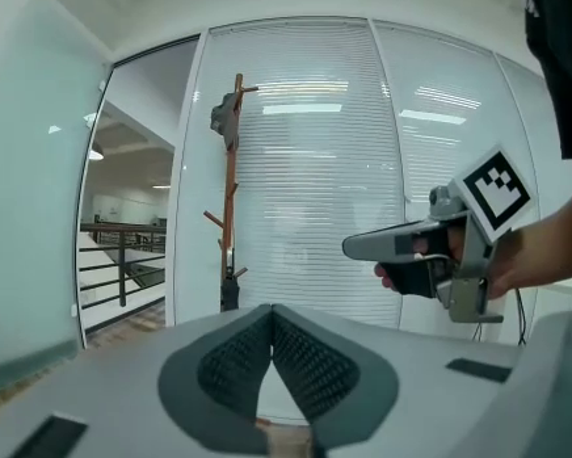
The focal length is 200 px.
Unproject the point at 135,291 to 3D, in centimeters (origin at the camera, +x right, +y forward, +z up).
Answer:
(-176.2, 195.6, -79.9)

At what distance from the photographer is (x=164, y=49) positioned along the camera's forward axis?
911 millimetres

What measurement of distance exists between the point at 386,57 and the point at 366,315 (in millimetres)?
1297

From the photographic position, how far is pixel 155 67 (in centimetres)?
111.9

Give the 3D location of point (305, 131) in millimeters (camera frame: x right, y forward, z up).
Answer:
(91, 824, 434)

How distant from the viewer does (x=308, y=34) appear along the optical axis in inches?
32.49

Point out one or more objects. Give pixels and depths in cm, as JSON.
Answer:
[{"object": "umbrella", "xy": [230, 289], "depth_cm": 67.4}, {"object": "stand", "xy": [230, 185], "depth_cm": 69.3}]

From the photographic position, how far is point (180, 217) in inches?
33.81

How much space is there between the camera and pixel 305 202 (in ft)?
2.703

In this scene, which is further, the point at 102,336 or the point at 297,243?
the point at 102,336

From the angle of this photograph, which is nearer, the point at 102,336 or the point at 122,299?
the point at 102,336

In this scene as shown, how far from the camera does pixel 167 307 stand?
0.856 m

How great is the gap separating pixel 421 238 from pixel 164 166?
2930mm

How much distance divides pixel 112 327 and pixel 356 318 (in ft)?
6.910

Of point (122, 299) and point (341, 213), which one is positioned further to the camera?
point (122, 299)

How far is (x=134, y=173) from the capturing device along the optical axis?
2353 millimetres

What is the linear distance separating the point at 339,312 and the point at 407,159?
72.6cm

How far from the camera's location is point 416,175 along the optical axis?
2.548 feet
